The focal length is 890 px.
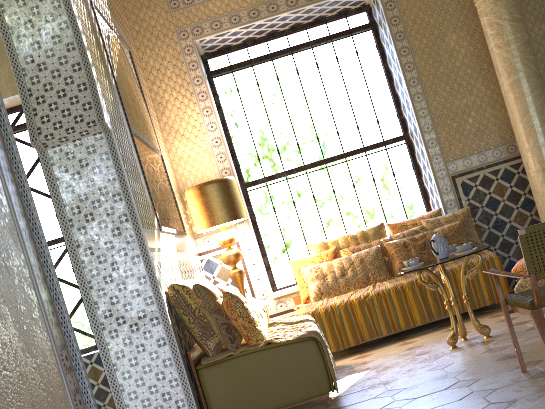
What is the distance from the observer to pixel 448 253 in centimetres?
989

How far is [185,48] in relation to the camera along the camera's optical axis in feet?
43.7

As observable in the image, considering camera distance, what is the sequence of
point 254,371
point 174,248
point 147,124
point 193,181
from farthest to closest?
point 193,181
point 147,124
point 174,248
point 254,371

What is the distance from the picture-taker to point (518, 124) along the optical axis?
12392 millimetres

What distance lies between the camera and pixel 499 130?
13181 mm

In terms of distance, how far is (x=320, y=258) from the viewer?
12.7m

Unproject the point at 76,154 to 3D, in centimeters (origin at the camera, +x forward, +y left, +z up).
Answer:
(821, 180, 45)

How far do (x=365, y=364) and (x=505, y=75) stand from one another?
4.67m

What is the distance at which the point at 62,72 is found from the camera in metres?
8.23

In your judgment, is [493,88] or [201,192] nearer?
[201,192]

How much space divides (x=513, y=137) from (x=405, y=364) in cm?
495

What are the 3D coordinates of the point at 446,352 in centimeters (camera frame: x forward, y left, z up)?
(959, -191, -162)

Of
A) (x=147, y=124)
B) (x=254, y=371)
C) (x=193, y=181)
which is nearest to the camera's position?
(x=254, y=371)

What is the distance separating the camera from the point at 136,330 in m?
8.10

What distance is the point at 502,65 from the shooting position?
12420 mm

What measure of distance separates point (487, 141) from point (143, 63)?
17.1 ft

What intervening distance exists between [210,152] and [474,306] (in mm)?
4458

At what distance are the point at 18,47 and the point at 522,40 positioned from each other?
23.3 feet

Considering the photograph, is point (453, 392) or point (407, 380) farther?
point (407, 380)

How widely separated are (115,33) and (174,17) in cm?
224

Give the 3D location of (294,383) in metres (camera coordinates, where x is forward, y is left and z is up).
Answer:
(8.42, -0.21, -1.72)

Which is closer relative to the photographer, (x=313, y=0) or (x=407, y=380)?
(x=407, y=380)

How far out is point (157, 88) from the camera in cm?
1329
